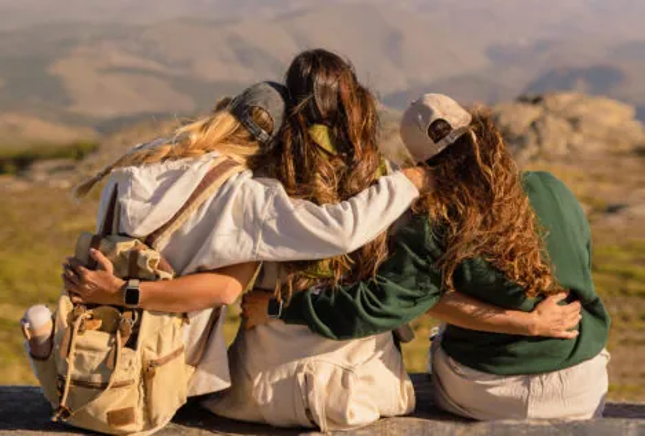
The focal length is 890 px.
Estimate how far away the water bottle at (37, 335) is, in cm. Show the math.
Endpoints: (36, 304), (37, 359)
Real span: about 24.2 cm
Span in pixels = sqrt((37 - 36)^2 + (359 - 304)^2) = 55 px
Distance = focal length * real span / span in pixels = 890 * 24.2 / 55 = 391.6 cm
